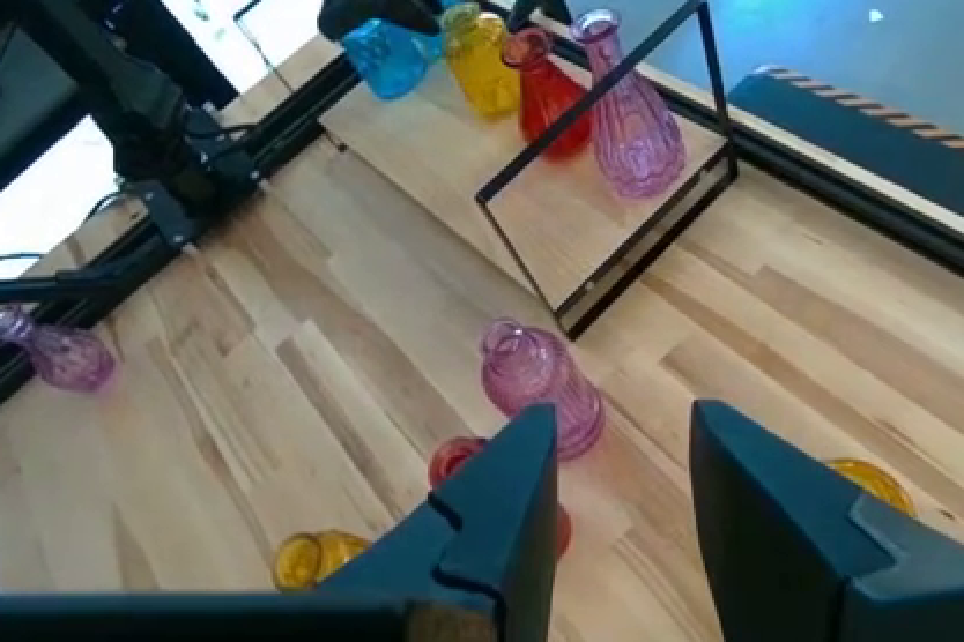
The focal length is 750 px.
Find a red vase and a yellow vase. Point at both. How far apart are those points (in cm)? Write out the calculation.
Red vase: pixel (551, 93), depth ≈ 60.1 cm
Yellow vase: pixel (475, 28), depth ≈ 65.0 cm
Gap in the image plane ≈ 9.7 cm
Depth gap = 65.0 - 60.1 = 4.9 cm
Distance = √(gap in the image plane² + depth gap²) = √(9.7² + 4.9²) = 10.9 cm
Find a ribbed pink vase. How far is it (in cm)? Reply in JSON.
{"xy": [530, 372], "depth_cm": 47.6}
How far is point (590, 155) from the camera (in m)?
0.636
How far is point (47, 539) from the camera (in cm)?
66.8
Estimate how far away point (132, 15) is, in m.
1.063
